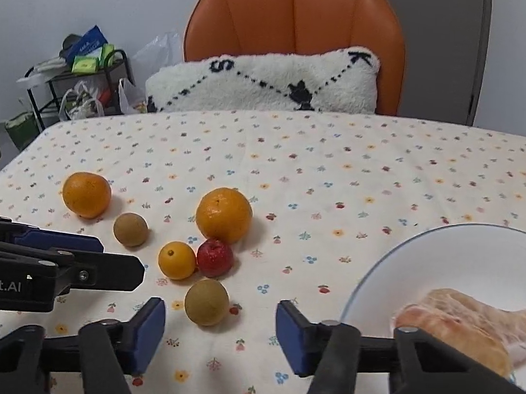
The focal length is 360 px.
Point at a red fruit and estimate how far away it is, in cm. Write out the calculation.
Location: (214, 258)
Endpoints: (196, 258), (234, 258)
Span in pixels = 234 - 196 = 38 px
True span ≈ 2.5 cm
Distance from the camera = focal length × true span / span in pixels = 360 × 2.5 / 38 = 23.7 cm
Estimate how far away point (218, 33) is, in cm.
71.4
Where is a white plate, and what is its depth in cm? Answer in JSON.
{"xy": [499, 249], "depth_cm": 17.8}
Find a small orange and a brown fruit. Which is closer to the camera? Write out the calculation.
Small orange: at (177, 260), depth ≈ 22.8 cm
Brown fruit: at (207, 301), depth ≈ 19.9 cm
Compare the depths: 19.9 < 22.8
Answer: brown fruit
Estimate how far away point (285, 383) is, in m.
0.177
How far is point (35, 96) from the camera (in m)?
2.005
